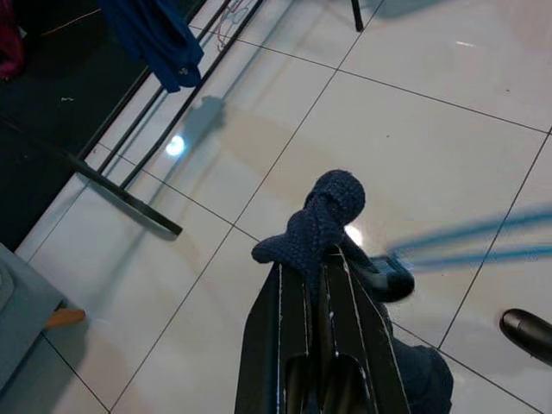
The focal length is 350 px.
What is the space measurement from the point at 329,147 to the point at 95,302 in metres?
0.811

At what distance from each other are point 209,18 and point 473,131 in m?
0.994

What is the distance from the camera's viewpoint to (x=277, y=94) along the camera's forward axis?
3.568ft

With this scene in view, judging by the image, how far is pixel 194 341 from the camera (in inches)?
35.12

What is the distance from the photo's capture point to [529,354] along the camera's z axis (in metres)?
0.698

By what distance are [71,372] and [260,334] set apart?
112.6cm

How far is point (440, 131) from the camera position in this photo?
0.915 meters

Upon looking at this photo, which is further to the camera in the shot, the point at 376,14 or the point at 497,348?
the point at 376,14

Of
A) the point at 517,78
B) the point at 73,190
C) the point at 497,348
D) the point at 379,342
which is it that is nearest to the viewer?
the point at 379,342

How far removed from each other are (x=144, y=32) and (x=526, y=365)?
3.533ft

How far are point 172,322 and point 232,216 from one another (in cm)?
32.3

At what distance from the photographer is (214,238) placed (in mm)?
977

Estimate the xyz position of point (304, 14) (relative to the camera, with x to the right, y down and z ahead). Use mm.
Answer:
(81, -650, 1173)

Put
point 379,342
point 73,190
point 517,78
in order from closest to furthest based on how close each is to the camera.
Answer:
point 379,342, point 517,78, point 73,190

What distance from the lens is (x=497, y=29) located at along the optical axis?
3.222 ft

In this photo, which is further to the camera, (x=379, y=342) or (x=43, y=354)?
(x=43, y=354)

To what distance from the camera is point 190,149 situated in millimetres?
1111

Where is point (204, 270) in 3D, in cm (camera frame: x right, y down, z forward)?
(-20.5, 17.0, 95.2)

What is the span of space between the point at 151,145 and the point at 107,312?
21.18 inches

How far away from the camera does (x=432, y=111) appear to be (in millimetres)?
938

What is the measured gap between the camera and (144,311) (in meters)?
0.959

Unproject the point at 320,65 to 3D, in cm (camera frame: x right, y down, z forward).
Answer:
(12.3, -44.0, 108.1)

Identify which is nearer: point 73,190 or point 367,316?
point 367,316
